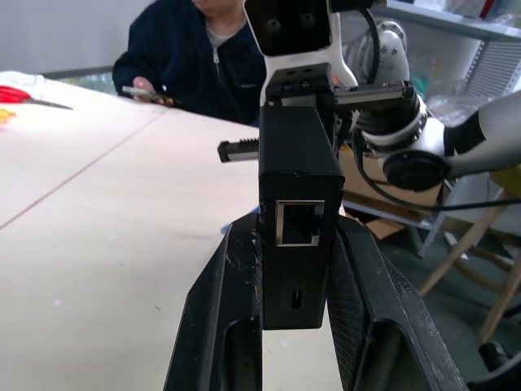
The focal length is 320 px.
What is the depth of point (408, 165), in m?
0.317
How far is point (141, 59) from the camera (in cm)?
91.7
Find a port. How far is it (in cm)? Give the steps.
Position in the image: (299, 217)
Endpoints: (276, 223), (321, 223)
Size in pixels = 321 - 276 = 45 px
Physical size ≈ 1.2 cm
Distance from the camera = focal length · physical size / size in pixels = 320 · 1.2 / 45 = 8.5 cm
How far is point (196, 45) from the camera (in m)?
0.889
